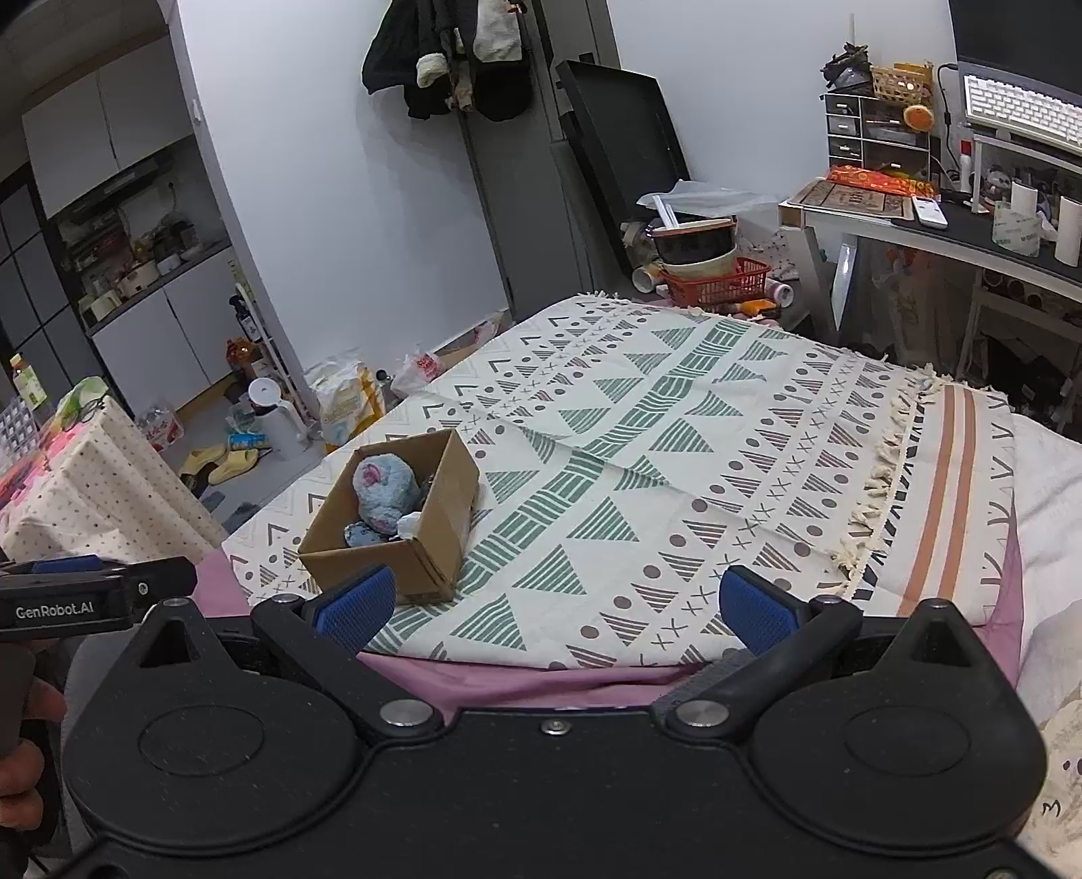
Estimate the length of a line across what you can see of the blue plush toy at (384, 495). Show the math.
Real size ≈ 7.3 cm
Opposite edges: (358, 501), (419, 488)
Apparent size = sqrt((419 - 358)^2 + (501 - 488)^2) = 62 px
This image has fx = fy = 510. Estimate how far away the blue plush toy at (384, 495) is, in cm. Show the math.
Distance = focal length * real size / apparent size = 510 * 7.3 / 62 = 60.0 cm
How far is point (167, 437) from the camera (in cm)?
191.1
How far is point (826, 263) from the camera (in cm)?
99.4
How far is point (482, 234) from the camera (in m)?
1.78
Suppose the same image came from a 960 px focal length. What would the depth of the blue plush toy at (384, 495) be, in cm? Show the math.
Distance = focal length * real size / apparent size = 960 * 7.3 / 62 = 113.0 cm
